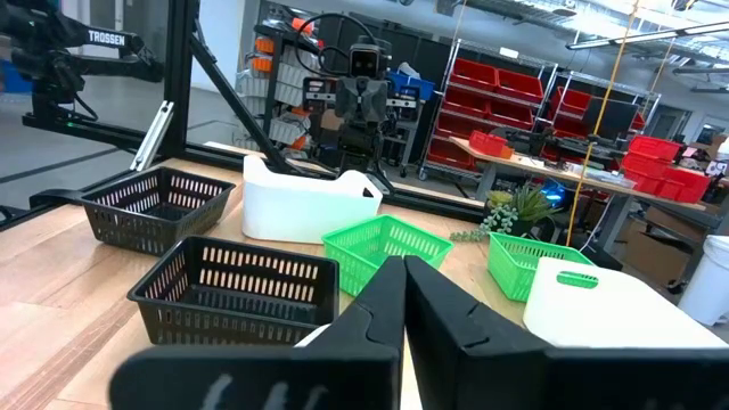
Q1. As seen by the hand camera, should the hand move up or down to line up on the black basket at (229, 292)?
A1. Down

Q2. What is the remaining forward travel for the fingers to reach the bright green basket at (395, 238), in cm?
A2. 37.8 cm

Q3. Right or left: which way to slide the gripper toward the black basket at (229, 292)?
A3. Left

Q4. would 51 cm of forward travel leave the gripper short of the black basket at (229, 292)
(Y/N)
A4. N

